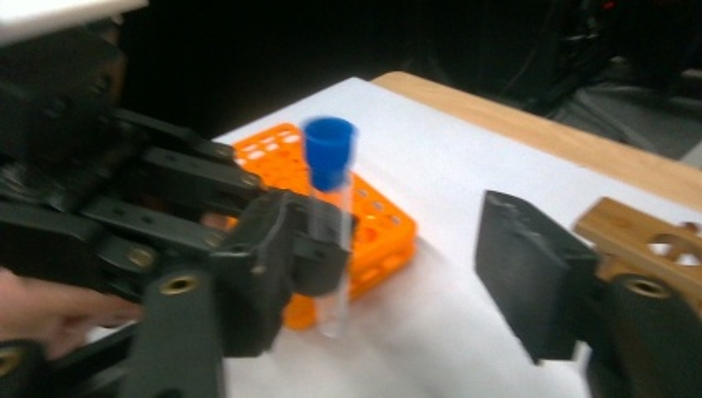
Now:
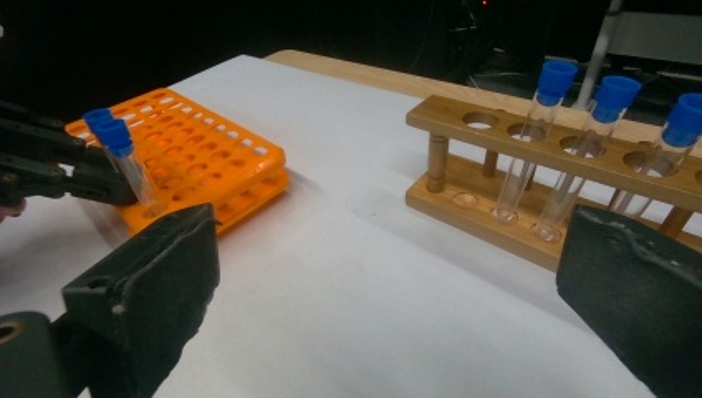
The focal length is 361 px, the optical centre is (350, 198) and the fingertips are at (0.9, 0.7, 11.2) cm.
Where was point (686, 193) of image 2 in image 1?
out of view
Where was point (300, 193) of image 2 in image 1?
[423, 262]
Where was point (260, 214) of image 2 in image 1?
[384, 285]
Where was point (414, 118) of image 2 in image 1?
[583, 229]
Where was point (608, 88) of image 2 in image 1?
out of view
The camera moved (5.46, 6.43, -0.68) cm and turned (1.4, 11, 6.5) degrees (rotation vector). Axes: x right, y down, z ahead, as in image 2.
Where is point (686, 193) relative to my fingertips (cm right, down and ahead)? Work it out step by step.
In image 1: out of view, so can't triangulate
Depth by eye ≈ 16.5 cm
Right of the camera = (x - centre x) × depth / focal length = (686 - 350) × 16.5 / 361 = 15.4 cm
Down from the camera = (y - centre y) × depth / focal length = (193 - 198) × 16.5 / 361 = -0.2 cm
From the fingertips = (right, down, depth) - fingertips = (15.4, -0.2, 16.5) - (0.9, 0.7, 11.2) = (14.5, -0.9, 5.3) cm
Between the fingers? no
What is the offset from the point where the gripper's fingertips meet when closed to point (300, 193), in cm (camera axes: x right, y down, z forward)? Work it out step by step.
In image 1: (423, 262)
Lens distortion: small
Without the rotation = (423, 262) rotated by (-1.4, -11, -6.5) degrees = (360, 265)
Disparity in y = 265 - 193 = 72 px
Pixels from centre = 265 - 198 = 67 px
Depth = (focal length × move down - pixels from centre × move ahead) / disparity = (361 × 6.43 - 67 × (-0.68)) / 72 = (2321.23 - (-45.56)) / 72 = 2366.79 / 72 = 32.9 cm
Right of the camera = (x - centre x) × depth / focal length = (300 - 350) × 32.9 / 361 = -4.6 cm
Down from the camera = (y - centre y) × depth / focal length = (193 - 198) × 32.9 / 361 = -0.5 cm
From the fingertips = (right, down, depth) - fingertips = (-4.6, -0.5, 32.9) - (0.9, 0.7, 11.2) = (-5.5, -1.2, 21.7) cm
Between the fingers? no
